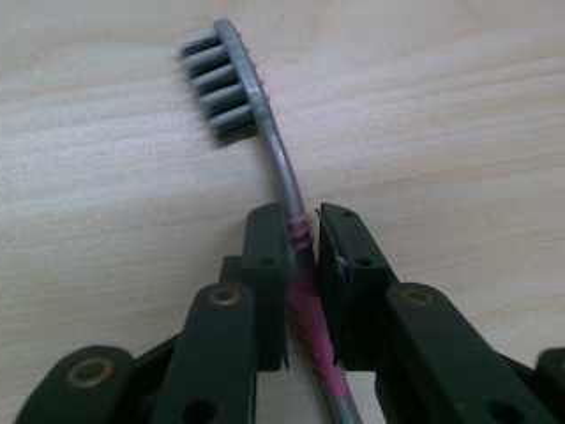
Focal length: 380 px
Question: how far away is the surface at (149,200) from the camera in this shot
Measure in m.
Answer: That's 0.105 metres.

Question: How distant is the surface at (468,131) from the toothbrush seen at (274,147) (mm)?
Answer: Best guess: 69 millimetres.

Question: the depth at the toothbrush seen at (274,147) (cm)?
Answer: Depth: 10.6 centimetres.

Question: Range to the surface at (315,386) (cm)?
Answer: The depth is 10.2 centimetres.

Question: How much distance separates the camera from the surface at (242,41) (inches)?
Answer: It's roughly 4.4 inches from the lens.

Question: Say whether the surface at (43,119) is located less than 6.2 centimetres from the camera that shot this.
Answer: No.

